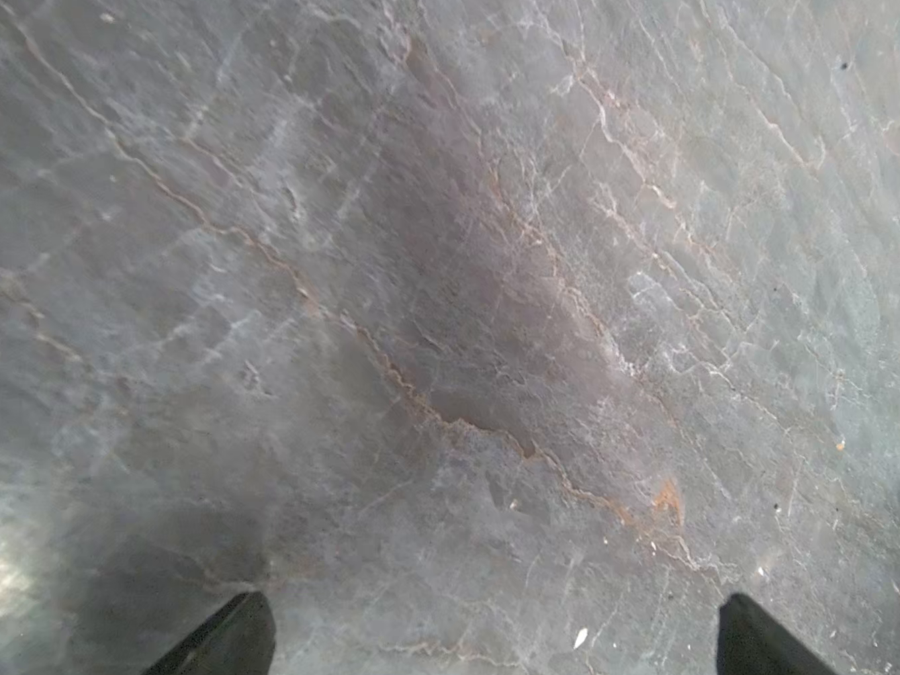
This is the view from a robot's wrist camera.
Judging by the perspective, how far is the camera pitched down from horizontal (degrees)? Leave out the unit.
65
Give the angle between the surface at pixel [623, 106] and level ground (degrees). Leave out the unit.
0
